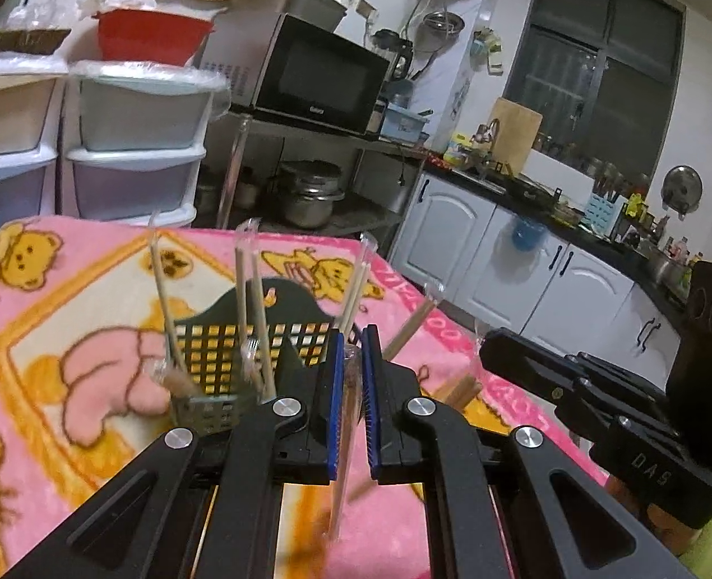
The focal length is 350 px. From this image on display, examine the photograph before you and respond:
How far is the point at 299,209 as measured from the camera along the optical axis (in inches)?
44.28

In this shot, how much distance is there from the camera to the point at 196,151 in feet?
2.239

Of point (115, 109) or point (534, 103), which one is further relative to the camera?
point (534, 103)

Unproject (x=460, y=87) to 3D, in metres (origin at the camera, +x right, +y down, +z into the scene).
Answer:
(0.667, -1.242, 1.826)

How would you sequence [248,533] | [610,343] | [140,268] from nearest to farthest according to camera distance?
1. [248,533]
2. [140,268]
3. [610,343]

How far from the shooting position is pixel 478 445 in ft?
0.227

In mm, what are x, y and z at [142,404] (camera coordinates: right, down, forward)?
(-212, 121, 285)

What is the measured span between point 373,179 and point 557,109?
140.0 centimetres

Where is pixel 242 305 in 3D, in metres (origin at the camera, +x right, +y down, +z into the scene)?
(-0.086, 0.013, 0.254)

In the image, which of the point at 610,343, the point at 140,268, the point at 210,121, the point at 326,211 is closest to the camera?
the point at 140,268

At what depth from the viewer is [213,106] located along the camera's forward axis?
681mm

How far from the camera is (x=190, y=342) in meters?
0.264

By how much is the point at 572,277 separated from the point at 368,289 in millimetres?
1294

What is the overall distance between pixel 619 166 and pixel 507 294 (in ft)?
4.074

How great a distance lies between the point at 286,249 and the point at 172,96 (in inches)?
15.89

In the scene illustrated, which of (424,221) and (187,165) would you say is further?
(424,221)

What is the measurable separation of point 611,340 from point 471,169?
1277 mm

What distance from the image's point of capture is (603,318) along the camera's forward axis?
1.405 metres

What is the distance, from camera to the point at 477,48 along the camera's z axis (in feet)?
5.444

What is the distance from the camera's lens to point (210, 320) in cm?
26.3

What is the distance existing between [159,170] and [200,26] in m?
0.333

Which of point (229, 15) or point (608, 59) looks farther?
point (608, 59)

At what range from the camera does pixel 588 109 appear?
1670mm
